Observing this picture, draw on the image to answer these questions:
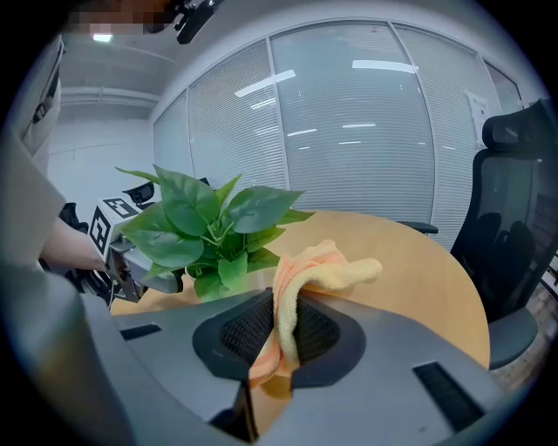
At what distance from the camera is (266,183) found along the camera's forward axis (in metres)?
1.039

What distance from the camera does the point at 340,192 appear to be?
0.871 metres

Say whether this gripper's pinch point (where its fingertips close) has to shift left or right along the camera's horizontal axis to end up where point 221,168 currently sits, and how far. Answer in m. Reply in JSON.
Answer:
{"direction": "left", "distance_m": 0.571}

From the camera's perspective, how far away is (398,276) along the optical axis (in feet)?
0.661

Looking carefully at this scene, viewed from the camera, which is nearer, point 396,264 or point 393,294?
point 393,294

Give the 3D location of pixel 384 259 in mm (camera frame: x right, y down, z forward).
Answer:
(248, 87, 262)

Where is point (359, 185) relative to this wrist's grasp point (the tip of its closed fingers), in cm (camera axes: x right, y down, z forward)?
(54.3, -31.1, 70.1)

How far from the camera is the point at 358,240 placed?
0.371 m

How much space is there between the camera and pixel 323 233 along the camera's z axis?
462 mm

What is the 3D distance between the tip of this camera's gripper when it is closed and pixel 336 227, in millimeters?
452

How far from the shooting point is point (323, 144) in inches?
31.93

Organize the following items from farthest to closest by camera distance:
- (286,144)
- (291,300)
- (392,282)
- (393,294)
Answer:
1. (286,144)
2. (392,282)
3. (393,294)
4. (291,300)

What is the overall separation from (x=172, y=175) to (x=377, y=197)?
1.033 meters

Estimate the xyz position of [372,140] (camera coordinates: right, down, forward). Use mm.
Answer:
(606, -545, 687)

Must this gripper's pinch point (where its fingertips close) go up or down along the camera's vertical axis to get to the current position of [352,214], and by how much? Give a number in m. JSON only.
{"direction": "up", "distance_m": 0.094}

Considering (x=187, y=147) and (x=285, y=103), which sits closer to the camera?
(x=285, y=103)

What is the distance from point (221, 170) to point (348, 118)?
1149mm

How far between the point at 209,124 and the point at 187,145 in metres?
0.439

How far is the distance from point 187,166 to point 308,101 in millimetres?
1461

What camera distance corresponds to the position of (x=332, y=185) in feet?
2.875

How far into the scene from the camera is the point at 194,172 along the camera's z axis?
1.298 meters

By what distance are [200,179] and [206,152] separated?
0.957ft

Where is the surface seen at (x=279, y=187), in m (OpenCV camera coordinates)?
(-0.014, -0.275, 1.012)

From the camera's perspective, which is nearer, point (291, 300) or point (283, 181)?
point (291, 300)

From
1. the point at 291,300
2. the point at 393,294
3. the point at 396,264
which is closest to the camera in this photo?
the point at 291,300

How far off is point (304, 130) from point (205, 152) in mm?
1019

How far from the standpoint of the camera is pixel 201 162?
121.9 centimetres
